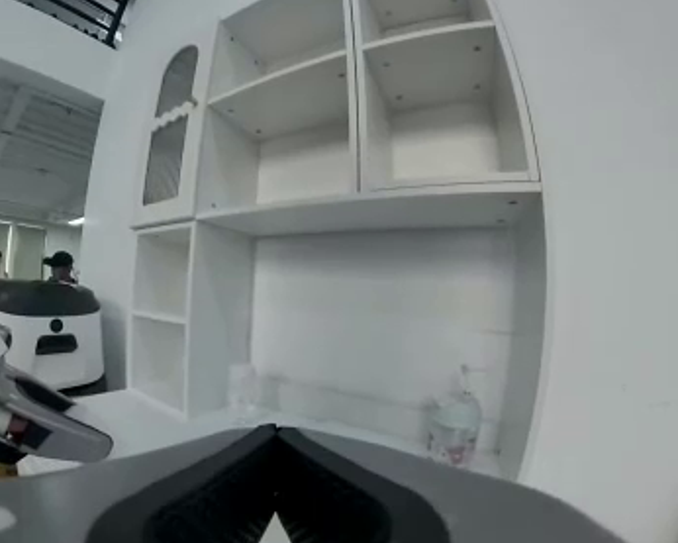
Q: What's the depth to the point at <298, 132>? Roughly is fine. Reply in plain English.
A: The camera is 0.82 meters from the point at <298, 132>.
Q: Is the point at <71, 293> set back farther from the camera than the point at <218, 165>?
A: yes
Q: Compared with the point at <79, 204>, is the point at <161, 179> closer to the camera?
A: yes
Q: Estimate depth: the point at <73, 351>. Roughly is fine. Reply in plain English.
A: That's 0.80 meters.
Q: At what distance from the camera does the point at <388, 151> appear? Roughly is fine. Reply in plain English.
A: Around 0.66 meters.
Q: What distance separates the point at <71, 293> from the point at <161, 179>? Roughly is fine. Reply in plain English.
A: Straight line: 0.66 meters.
